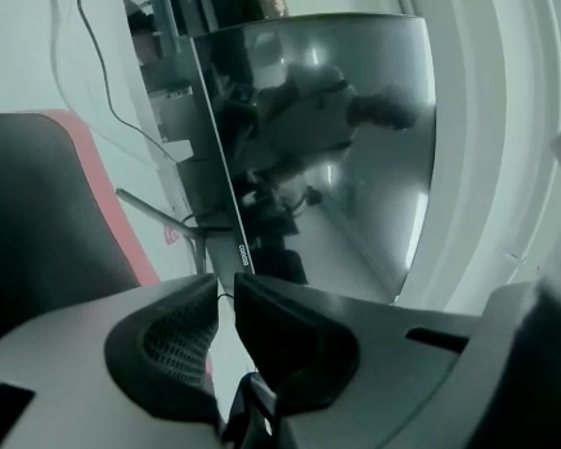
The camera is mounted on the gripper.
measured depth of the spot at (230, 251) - 42.9 centimeters.
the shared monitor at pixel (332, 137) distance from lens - 24.4 centimeters.
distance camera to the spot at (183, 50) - 14.3 centimeters.
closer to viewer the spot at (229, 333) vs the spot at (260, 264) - The spot at (260, 264).
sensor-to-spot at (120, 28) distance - 14.5 centimeters.
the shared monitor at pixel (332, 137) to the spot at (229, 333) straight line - 56.9 centimeters.
